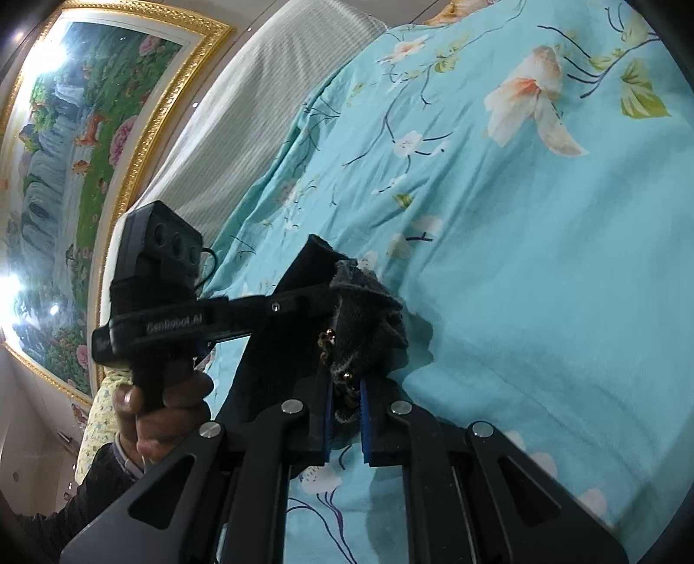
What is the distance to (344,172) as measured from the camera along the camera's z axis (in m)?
0.280

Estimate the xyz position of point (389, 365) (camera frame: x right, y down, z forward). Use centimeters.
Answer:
(1.9, 3.5, 11.6)

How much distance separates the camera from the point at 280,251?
0.369 metres

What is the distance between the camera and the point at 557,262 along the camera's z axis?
71 mm

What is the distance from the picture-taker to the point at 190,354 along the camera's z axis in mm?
155

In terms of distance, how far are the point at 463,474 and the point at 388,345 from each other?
62mm

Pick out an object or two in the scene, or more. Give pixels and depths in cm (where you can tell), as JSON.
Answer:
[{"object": "pants", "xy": [364, 321], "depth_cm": 11.1}, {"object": "gold-framed painting", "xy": [78, 143]}, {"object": "striped headboard cushion", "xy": [243, 121], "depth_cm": 50.6}]

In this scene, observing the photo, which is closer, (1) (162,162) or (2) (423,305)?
(2) (423,305)

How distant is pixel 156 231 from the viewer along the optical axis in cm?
14.6

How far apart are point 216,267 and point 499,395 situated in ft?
2.163

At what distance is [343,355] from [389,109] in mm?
264

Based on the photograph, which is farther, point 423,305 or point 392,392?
point 423,305

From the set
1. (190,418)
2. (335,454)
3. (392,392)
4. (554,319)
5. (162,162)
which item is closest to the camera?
(554,319)

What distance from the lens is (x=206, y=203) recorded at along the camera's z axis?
56.1 cm

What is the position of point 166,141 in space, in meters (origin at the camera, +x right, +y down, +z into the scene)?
(-0.554, -0.447, 0.592)

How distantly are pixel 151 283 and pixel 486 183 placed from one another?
0.198m

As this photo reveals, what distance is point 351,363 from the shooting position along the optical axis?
4.18 inches

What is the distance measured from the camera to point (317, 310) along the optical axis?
0.151 m
